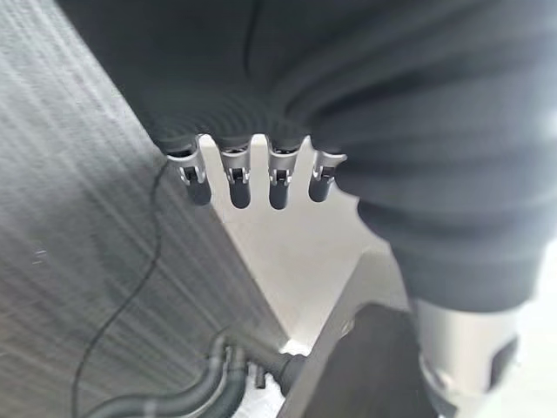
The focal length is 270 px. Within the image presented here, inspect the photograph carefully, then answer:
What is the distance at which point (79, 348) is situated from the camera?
637mm

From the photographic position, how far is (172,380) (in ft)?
2.852

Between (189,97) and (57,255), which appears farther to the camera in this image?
(57,255)

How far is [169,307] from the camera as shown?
2.602ft

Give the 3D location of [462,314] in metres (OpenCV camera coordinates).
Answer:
(0.048, 0.024, 0.073)

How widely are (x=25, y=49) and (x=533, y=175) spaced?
686mm

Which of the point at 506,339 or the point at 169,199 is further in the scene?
the point at 169,199

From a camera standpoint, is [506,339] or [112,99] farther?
[112,99]

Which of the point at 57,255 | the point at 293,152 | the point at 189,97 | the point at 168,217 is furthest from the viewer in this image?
the point at 168,217

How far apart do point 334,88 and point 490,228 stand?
45mm

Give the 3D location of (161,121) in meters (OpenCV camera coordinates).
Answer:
(-0.041, -0.035, 0.091)

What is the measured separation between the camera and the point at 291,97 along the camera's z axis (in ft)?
0.221

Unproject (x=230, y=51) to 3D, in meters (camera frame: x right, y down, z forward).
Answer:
(-0.012, -0.040, 0.062)

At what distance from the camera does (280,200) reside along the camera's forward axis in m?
0.189

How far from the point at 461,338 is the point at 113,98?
0.697 m

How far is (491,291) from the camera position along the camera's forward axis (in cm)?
6.6

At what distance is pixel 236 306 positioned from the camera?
1.009 m

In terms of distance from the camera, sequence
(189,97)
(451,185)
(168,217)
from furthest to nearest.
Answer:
1. (168,217)
2. (189,97)
3. (451,185)

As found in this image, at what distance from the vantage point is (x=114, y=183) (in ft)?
1.989

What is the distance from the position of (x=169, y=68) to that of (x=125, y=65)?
1.1cm

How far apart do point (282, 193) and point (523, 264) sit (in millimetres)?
137

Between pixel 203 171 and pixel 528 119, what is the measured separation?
14.1 centimetres

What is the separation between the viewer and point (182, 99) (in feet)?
0.260
